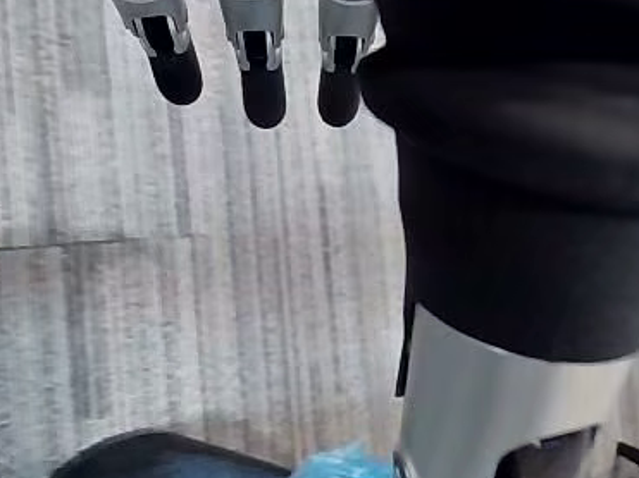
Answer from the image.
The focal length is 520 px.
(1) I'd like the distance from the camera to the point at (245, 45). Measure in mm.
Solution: 161 millimetres.
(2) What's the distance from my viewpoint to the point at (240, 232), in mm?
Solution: 464 millimetres.
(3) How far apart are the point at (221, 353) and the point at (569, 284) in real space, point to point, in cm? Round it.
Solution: 42 centimetres.
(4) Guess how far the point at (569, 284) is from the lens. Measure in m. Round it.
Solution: 0.06 metres.
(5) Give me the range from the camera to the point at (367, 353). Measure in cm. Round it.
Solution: 55 centimetres.
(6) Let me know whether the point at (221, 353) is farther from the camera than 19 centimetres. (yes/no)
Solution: Yes.
